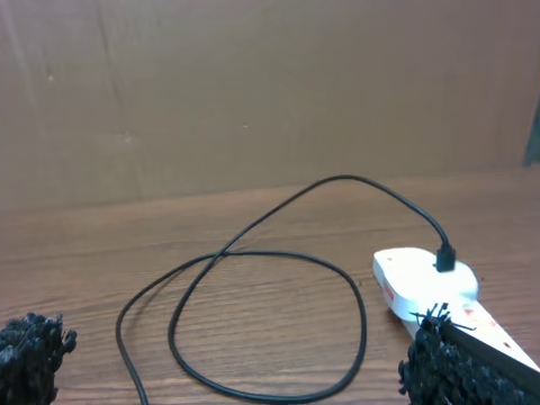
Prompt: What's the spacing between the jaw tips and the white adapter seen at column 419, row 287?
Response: approx. 0.25 m

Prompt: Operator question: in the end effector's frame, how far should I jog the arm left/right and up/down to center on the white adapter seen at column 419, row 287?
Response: 0.14 m to the right and 0.11 m down

